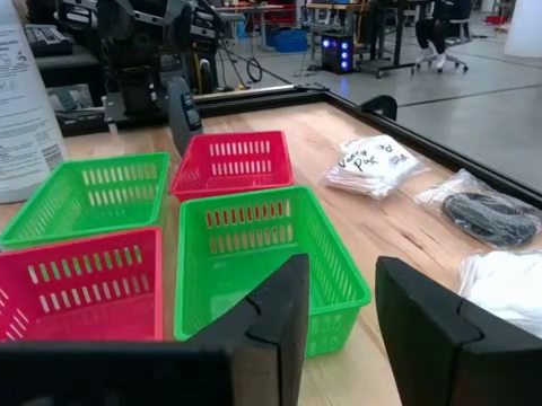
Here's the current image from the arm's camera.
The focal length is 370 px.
1. The green basket at (245, 229): nearer than 31 centimeters to the end effector's fingertips? Return JSON.
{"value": true}
2. Is the red basket at (235, 162) sitting left or right of the fingertips? Return JSON.
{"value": "left"}
3. depth from camera for the red basket at (235, 162)
Answer in centimeters. Return JSON.
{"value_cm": 46.9}
